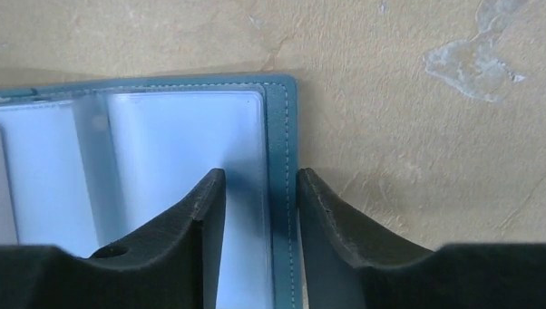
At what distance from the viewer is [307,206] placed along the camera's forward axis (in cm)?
11.6

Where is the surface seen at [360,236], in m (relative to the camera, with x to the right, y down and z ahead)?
(0.018, 0.017, 0.083)

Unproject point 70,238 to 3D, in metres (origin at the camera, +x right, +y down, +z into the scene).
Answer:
(-0.083, 0.034, 0.161)

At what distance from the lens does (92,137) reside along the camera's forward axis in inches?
5.93

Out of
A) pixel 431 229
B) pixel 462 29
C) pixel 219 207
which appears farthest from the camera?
pixel 431 229

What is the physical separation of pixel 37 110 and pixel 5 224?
0.160 ft

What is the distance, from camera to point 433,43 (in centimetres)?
14.3

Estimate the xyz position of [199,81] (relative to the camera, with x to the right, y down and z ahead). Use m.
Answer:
(-0.028, -0.028, 0.148)

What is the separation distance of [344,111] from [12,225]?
0.460 ft

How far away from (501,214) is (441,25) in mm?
82

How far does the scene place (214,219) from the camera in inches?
3.84

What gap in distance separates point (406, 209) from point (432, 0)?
0.082 m

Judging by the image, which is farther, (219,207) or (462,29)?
(462,29)

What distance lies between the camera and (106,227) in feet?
0.531

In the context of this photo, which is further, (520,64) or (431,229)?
(431,229)

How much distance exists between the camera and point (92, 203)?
6.16 inches

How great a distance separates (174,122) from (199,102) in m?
0.013

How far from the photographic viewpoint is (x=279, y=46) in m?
0.146

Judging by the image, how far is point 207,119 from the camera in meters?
0.148

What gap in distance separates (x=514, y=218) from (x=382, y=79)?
0.269 feet

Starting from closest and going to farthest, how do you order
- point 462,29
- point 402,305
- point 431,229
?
1. point 402,305
2. point 462,29
3. point 431,229

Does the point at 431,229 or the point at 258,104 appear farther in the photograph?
the point at 431,229

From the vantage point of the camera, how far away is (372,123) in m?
0.154
